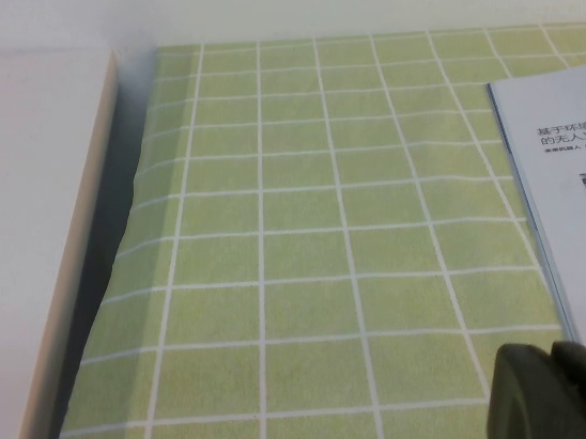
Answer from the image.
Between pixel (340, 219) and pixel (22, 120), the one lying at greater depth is pixel (22, 120).
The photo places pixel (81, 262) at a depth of 37.0 cm.
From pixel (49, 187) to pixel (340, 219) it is 18.3 cm.
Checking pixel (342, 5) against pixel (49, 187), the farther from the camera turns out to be pixel (342, 5).
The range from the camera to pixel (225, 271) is 34.0 cm.
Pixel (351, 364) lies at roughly 29.1 cm from the camera.
